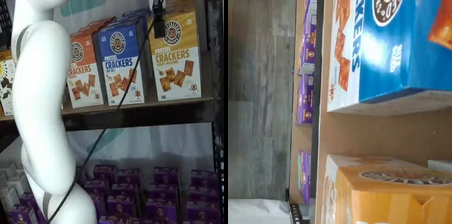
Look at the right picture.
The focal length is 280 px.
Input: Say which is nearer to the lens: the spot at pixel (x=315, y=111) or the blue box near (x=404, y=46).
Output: The blue box near (x=404, y=46).
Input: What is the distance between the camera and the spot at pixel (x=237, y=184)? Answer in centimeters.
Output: 100.0 centimeters.
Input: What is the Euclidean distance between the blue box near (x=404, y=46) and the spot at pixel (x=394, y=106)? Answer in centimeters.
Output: 8.6 centimeters.
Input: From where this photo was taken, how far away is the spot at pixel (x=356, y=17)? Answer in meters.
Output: 0.228 meters.
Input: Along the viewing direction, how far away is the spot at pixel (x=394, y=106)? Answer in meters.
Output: 0.219 meters.
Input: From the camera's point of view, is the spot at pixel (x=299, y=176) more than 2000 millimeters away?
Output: No.
